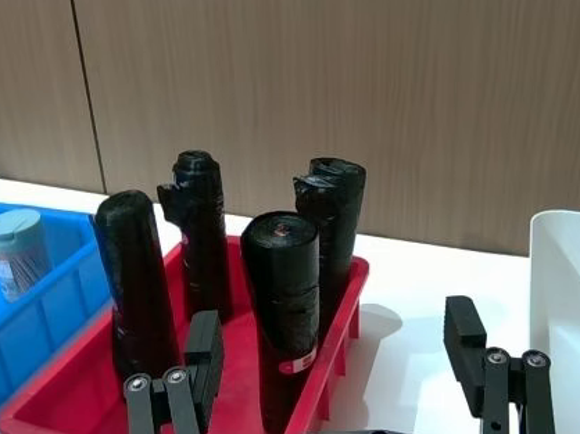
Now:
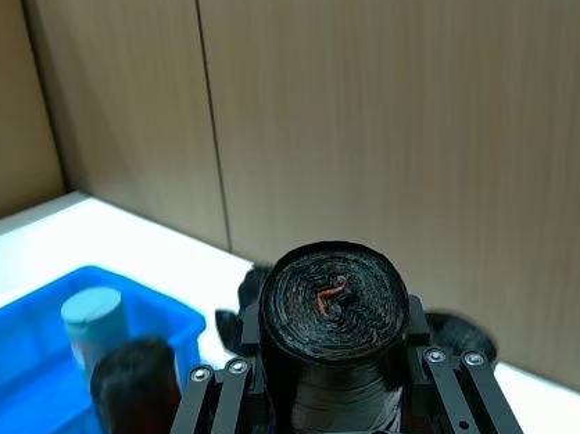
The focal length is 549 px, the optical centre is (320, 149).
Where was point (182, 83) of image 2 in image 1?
[50, 38]
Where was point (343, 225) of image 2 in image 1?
[218, 148]
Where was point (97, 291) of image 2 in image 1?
[14, 213]
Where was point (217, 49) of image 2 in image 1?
[90, 4]
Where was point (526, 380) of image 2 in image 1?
[368, 240]
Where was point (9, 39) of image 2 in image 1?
out of view
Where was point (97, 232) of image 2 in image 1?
out of view
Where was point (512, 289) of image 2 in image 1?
hidden
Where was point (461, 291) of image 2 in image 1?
hidden
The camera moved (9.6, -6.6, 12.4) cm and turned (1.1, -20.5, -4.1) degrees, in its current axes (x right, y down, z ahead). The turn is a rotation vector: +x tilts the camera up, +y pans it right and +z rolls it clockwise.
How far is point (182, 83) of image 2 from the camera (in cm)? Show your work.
Same point in image 1: (50, 38)
Lens distortion: small
Without the rotation = (50, 38) rotated by (-1.1, 20.5, 4.1) degrees = (273, 49)
Shift in x = 273 − 182 = 91 px
Pixels from centre = 273 − 320 = -47 px
Depth = (focal length × move right − pixels from centre × move ahead) ÷ shift = (549 × 9.6 − (-47) × 12.4) ÷ 91 = (5270.4 − (-582.8)) ÷ 91 = 5853.2 ÷ 91 = 64.3 cm
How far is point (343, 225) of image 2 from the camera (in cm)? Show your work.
Same point in image 1: (218, 148)
Lens distortion: small
Without the rotation = (218, 148) rotated by (-1.1, 20.5, 4.1) degrees = (416, 158)
Shift in x = 416 − 343 = 73 px
Pixels from centre = 416 − 320 = 96 px
Depth = (focal length × move right − pixels from centre × move ahead) ÷ shift = (549 × 9.6 − 96 × 12.4) ÷ 73 = (5270.4 − 1190.4) ÷ 73 = 4080 ÷ 73 = 55.9 cm
